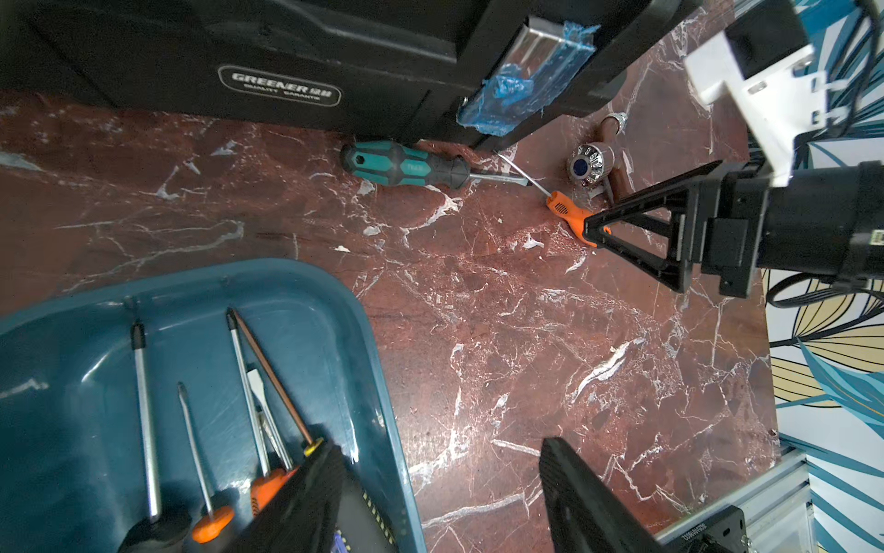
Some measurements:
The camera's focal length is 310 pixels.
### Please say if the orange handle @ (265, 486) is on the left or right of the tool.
left

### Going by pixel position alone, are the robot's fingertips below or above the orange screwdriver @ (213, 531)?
above

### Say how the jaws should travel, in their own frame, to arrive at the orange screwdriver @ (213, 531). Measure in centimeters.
left 12.7, then down 10.8, then forward 3.1

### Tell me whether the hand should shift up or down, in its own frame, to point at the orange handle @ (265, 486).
down

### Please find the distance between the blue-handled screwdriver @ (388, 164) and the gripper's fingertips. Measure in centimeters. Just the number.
17.9

